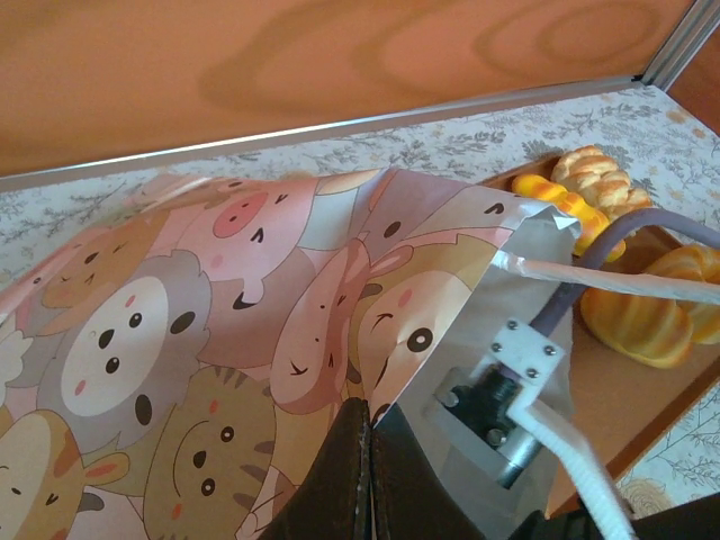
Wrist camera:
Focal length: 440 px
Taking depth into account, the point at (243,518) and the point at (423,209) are 4 inches apart.
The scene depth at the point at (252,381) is 6 inches.
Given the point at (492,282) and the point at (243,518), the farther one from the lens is the point at (492,282).
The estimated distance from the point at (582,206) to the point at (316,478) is 17 inches.
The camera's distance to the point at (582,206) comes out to 17 inches.
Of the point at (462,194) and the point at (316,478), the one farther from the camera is the point at (462,194).
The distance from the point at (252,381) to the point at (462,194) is 4 inches.
